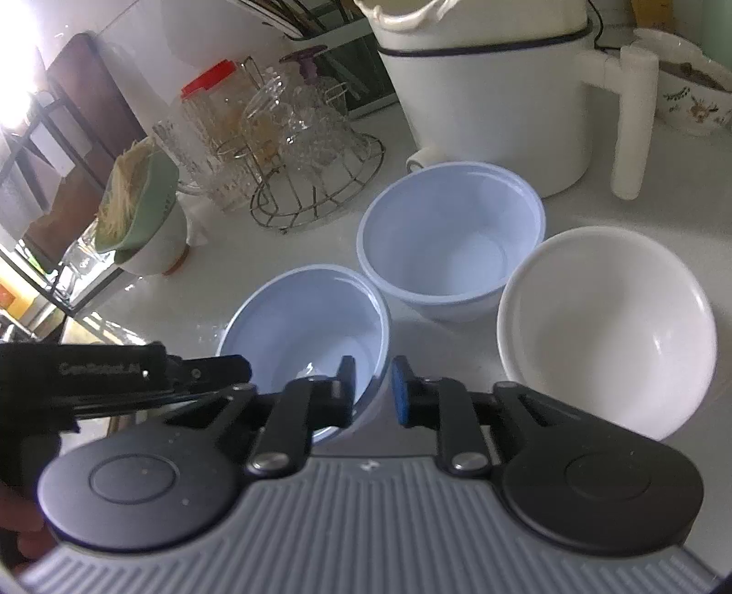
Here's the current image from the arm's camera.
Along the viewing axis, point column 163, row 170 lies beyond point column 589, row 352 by 0.15 metres.
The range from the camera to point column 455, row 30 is 0.15 metres.
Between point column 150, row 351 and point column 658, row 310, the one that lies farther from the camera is point column 658, row 310.
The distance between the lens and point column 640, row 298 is 0.15 metres.
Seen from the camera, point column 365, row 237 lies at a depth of 0.22 metres.
